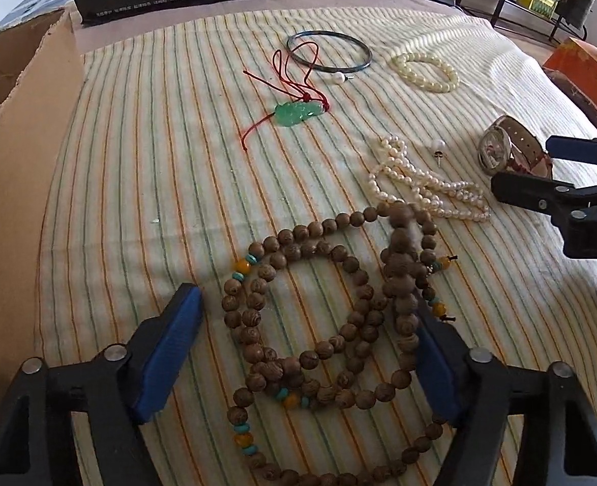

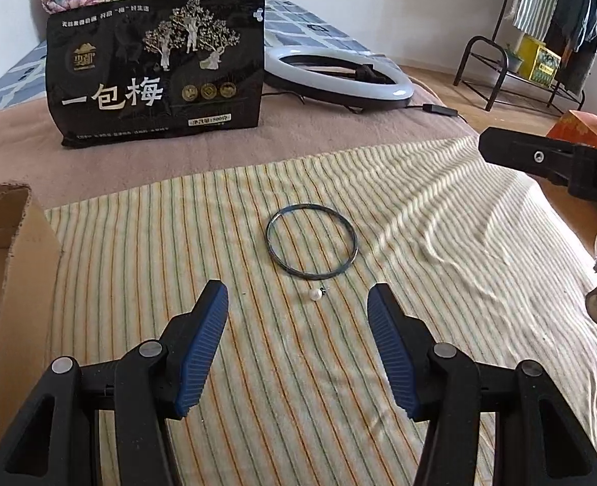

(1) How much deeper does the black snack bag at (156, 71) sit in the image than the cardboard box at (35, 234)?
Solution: 10.9 cm
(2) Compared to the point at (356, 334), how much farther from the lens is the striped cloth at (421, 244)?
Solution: 5.7 cm
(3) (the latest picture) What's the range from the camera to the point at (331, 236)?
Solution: 24.0 cm
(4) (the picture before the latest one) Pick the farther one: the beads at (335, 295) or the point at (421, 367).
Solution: the beads at (335, 295)
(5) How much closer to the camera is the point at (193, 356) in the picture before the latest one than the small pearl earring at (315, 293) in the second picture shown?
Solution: 9.7 cm
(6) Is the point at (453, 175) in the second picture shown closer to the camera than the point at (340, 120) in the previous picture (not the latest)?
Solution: no
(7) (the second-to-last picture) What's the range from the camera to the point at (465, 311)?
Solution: 12.5 cm
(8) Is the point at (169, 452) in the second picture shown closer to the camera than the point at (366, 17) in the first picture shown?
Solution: yes
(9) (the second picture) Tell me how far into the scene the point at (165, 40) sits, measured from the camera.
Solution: 23.9 cm
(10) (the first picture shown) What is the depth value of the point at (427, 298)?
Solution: 12.3 cm
